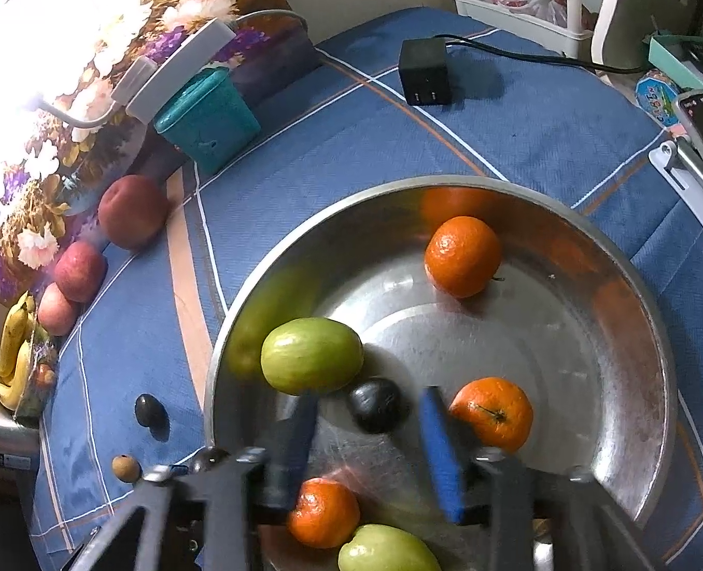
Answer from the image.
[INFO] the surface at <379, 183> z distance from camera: 20.9 centimeters
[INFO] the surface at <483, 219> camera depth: 15.4 centimeters
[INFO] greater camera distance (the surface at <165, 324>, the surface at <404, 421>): the surface at <165, 324>
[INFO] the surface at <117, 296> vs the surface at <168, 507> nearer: the surface at <168, 507>
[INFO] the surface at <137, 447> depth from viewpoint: 19.9 centimeters
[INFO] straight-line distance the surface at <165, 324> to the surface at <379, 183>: 20.0 centimeters
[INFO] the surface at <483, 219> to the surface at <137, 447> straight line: 30.9 centimeters
